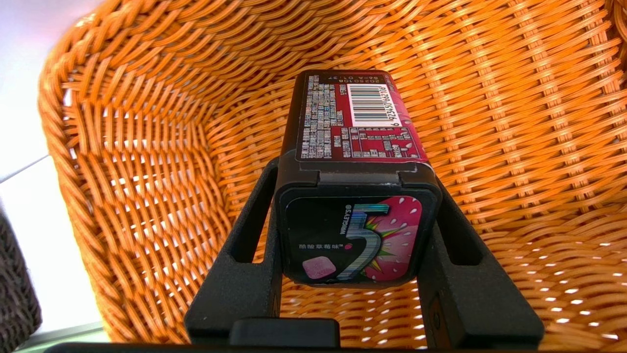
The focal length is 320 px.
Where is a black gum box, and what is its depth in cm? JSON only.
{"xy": [358, 196], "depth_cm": 7.4}
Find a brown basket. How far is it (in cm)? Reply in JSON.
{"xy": [168, 74], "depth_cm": 17.5}
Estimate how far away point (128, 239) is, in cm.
16.8
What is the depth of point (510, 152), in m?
0.158
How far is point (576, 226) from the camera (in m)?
0.145
